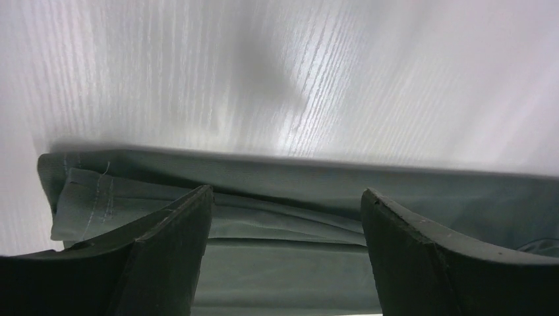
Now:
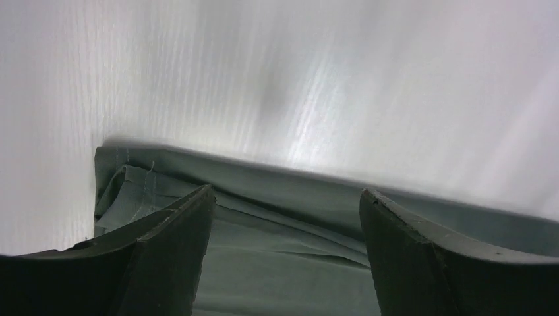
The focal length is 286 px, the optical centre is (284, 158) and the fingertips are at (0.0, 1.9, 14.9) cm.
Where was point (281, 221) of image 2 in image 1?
[272, 212]
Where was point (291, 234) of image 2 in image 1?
[285, 224]
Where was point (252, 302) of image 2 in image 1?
[249, 291]
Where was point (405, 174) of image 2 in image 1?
[410, 153]
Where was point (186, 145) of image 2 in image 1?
[151, 141]
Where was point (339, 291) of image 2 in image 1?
[342, 274]
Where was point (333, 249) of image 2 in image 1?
[333, 234]
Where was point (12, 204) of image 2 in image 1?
out of view
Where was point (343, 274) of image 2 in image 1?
[346, 259]
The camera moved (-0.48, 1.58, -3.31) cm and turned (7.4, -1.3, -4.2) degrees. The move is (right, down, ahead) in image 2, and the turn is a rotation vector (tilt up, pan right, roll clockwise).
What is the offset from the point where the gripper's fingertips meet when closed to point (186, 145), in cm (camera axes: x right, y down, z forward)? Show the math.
Same point in image 1: (151, 141)
Lens distortion: small
With the camera's turn undone = (151, 141) rotated by (-7.4, 1.3, 4.2) degrees = (159, 169)
Shift in x = 159 - 186 = -27 px
Pixels from centre = 159 - 284 = -125 px
Depth = (focal length · move right - pixels from centre · move ahead) / shift = (286 · (-0.48) - (-125) · (-3.31)) / (-27) = (-137.28 - 413.75) / (-27) = -551.03 / (-27) = 20.4 cm
Right of the camera = (x - centre x) · depth / focal length = (186 - 284) · 20.4 / 286 = -7.0 cm
Down from the camera = (y - centre y) · depth / focal length = (145 - 158) · 20.4 / 286 = -0.9 cm
From the fingertips = (right, down, depth) - fingertips = (-7.0, -0.9, 20.4) - (0.0, 1.9, 14.9) = (-7.0, -2.8, 5.5) cm
Is that point where the fingertips would close? no
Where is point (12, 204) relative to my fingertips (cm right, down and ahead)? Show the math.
Same point in image 1: out of view, so can't triangulate
Depth ≈ 20.1 cm
Right of the camera ≈ -19.4 cm
Down from the camera ≈ 3.3 cm
From the fingertips = (right, down, depth) - fingertips = (-19.4, 3.3, 20.1) - (0.0, 1.9, 14.9) = (-19.4, 1.4, 5.2) cm
Is that point where the fingertips would close? no
